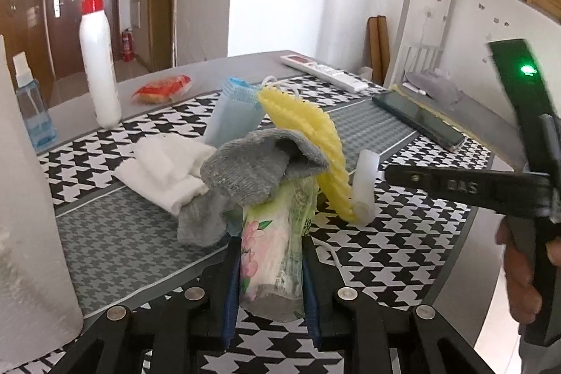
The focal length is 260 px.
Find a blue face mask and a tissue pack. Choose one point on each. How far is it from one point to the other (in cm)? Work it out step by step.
Blue face mask: pixel (232, 119), depth ~ 19.7 cm
Tissue pack: pixel (272, 255), depth ~ 9.8 cm
Difference in the image plane ~ 8.0 cm
Depth difference = 19.7 - 9.8 = 9.9 cm
Distance = sqrt(difference in the image plane**2 + depth difference**2) = sqrt(8.0**2 + 9.9**2) = 12.7 cm
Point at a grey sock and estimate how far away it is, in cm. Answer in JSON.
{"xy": [255, 174], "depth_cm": 10.8}
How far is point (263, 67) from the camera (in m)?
0.482
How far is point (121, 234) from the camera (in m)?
0.173
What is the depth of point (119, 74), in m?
2.504
